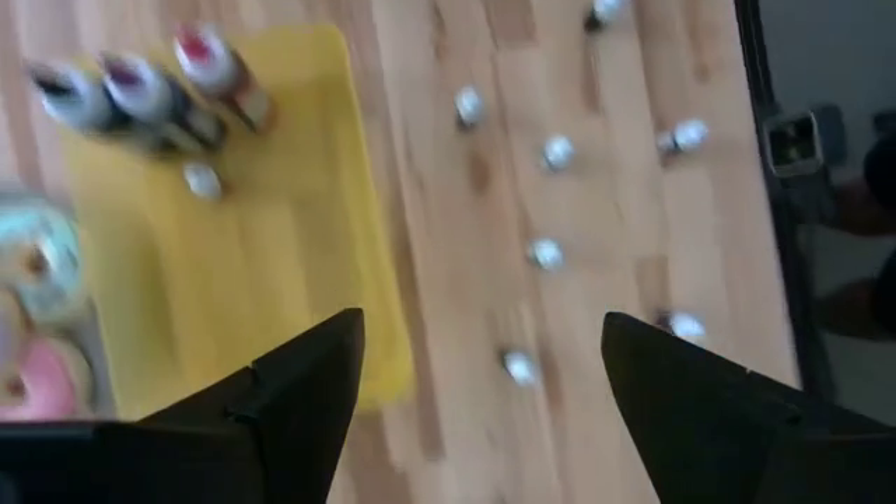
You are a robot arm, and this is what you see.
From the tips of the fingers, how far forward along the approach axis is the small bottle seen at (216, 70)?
~18.5 centimeters
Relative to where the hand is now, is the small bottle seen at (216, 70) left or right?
left
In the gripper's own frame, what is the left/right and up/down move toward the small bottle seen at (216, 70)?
left by 14.7 centimeters; up by 6.8 centimeters
